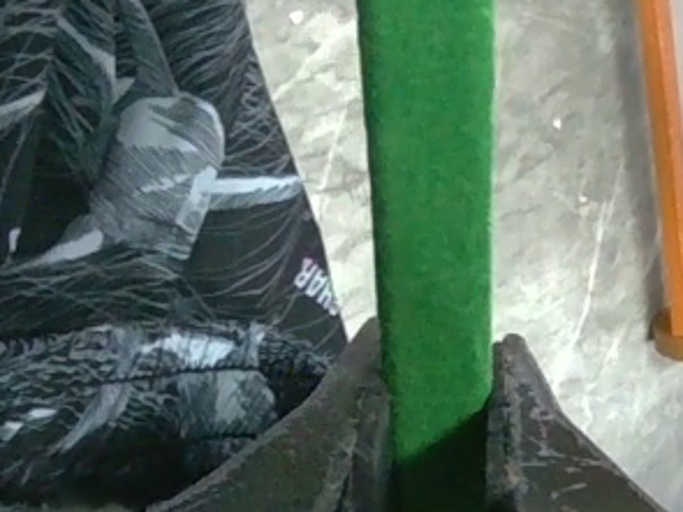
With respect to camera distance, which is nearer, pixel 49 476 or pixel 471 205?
pixel 471 205

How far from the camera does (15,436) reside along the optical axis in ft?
0.70

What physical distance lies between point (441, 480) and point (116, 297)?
135mm

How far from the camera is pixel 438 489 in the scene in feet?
0.36

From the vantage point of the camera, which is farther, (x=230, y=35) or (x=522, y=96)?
(x=522, y=96)

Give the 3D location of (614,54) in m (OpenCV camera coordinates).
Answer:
(0.115, -0.085, 0.407)

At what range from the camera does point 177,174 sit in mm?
230

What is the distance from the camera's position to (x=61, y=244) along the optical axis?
0.725 ft

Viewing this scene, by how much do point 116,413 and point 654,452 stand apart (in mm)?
309

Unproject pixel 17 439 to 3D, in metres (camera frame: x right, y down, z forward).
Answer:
(-0.064, 0.037, 0.215)

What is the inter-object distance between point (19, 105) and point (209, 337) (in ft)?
0.24

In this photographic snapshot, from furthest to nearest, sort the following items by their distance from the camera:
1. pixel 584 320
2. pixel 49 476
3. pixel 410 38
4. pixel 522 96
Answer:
pixel 584 320 > pixel 522 96 > pixel 49 476 > pixel 410 38

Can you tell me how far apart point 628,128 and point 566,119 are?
0.159ft

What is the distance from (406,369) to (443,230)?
0.055 ft

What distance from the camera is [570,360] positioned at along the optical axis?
405 mm

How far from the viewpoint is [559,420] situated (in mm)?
106

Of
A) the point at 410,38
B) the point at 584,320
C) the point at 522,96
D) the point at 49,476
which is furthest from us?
the point at 584,320

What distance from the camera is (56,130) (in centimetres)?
22.5

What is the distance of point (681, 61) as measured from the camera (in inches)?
16.67

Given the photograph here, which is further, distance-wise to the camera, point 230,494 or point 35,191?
point 35,191

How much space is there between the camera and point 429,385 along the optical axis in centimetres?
10.7

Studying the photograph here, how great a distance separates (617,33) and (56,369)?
0.29 metres

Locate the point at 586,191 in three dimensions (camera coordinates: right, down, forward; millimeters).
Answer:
(101, -27, 401)
